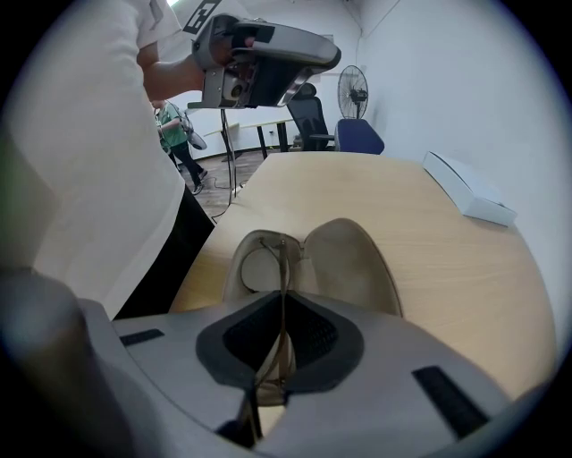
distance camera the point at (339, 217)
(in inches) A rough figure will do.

9in

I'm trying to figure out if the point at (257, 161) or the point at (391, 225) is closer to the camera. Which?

The point at (391, 225)

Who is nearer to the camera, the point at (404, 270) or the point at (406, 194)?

The point at (404, 270)

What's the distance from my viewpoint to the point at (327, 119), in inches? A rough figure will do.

84in

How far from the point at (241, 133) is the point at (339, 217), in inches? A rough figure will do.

133in

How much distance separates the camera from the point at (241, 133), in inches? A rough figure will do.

104in

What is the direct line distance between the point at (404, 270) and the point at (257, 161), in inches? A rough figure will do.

105in

